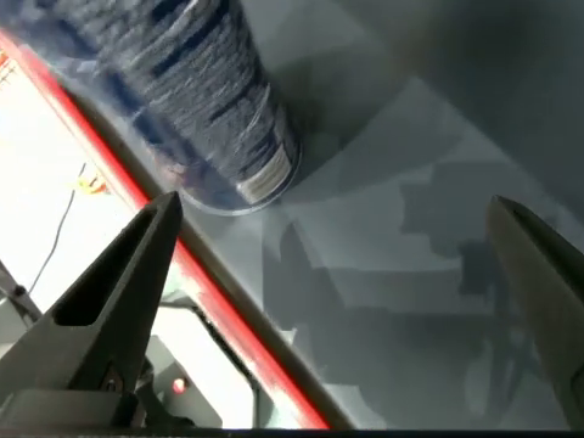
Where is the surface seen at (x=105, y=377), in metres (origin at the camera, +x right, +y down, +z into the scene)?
(-0.036, 0.031, 0.078)

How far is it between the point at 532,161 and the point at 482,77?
53 millimetres

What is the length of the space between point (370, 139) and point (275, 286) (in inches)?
3.70

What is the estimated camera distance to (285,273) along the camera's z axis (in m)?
0.207

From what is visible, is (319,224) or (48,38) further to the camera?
(319,224)

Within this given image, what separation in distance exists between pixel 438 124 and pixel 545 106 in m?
0.057

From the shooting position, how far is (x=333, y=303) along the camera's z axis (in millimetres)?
198

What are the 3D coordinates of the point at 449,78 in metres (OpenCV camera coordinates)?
(0.087, -0.078, 0.214)

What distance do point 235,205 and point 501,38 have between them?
173 millimetres

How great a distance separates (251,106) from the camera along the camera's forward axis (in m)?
0.138

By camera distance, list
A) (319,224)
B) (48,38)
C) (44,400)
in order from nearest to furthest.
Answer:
(44,400) → (48,38) → (319,224)

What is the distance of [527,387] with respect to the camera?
17.7 cm

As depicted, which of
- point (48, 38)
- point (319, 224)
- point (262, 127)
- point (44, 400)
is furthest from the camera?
point (319, 224)

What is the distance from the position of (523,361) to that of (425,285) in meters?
0.056

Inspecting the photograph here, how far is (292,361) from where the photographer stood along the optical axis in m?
0.196

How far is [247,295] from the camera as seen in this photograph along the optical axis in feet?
0.686

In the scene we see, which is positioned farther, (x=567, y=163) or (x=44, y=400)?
(x=567, y=163)

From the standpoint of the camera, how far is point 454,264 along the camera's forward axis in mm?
193

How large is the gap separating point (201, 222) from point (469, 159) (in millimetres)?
148

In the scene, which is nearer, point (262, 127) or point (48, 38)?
point (48, 38)

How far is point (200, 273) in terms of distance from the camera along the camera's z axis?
0.693ft

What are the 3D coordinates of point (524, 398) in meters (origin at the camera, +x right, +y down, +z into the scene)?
(0.107, 0.083, 0.177)

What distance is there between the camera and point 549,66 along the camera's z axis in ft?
0.677
